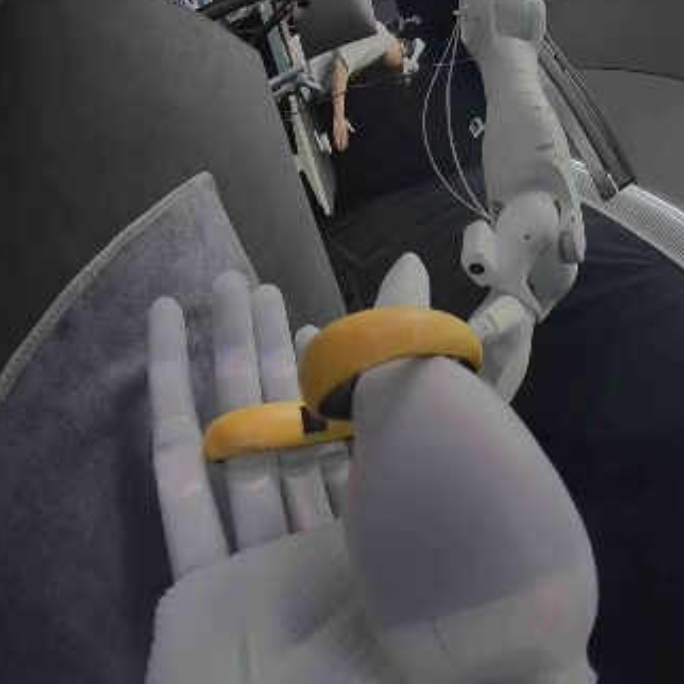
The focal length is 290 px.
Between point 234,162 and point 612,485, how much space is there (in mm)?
1028

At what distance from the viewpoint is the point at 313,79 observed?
3.907 feet

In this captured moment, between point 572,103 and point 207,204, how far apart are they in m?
0.756

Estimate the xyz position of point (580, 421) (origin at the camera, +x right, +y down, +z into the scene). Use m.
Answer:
(0.742, 0.189, 0.673)

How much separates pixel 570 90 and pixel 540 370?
0.728 meters

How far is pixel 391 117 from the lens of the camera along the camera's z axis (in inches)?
86.05

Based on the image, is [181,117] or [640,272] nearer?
[181,117]

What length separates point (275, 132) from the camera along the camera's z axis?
0.511 metres

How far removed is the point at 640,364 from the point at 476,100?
8.133 feet

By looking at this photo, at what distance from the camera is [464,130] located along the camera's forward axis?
230.2 centimetres

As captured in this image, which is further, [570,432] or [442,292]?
[442,292]

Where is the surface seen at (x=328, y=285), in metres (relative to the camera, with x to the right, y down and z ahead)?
(-0.033, -0.104, 0.664)

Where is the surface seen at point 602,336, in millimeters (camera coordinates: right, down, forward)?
(985, -42, 800)

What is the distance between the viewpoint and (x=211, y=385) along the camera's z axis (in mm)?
191

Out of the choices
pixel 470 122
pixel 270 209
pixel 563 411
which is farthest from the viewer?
pixel 470 122

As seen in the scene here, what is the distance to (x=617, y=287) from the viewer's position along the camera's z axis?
897mm

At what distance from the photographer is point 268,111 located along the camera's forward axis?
0.502 metres

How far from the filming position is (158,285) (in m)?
0.163

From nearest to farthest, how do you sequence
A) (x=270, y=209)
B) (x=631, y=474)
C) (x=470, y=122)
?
1. (x=270, y=209)
2. (x=631, y=474)
3. (x=470, y=122)

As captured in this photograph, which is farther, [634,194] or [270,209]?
[634,194]

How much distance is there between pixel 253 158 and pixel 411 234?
1664 millimetres

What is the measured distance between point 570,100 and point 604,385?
2.399 feet

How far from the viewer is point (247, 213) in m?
0.325
